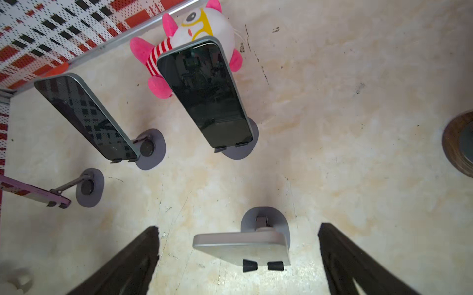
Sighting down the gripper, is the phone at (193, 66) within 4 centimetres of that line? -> No.
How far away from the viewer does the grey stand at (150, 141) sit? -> 36.1 centimetres.
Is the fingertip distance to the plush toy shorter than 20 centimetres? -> No.
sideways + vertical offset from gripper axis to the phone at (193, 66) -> Left 4.5 centimetres, up 7.7 centimetres.
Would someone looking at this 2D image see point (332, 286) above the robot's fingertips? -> No.
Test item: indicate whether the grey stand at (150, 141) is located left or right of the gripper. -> Left.
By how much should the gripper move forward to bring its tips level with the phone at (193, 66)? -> 12.4 centimetres.
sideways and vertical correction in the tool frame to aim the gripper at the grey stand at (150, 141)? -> Left 19.1 centimetres, down 7.1 centimetres.
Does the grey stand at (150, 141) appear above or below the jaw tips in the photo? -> Above.
